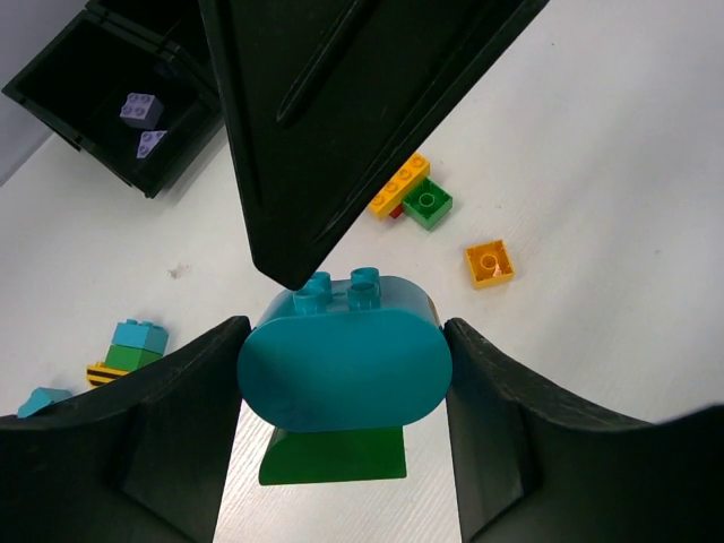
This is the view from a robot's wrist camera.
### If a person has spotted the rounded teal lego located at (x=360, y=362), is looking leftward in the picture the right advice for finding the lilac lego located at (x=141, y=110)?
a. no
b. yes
b

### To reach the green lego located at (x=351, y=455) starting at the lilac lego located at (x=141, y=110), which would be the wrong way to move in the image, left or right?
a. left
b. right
a

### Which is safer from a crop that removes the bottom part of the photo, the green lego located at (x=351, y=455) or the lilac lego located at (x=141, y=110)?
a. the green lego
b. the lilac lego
b

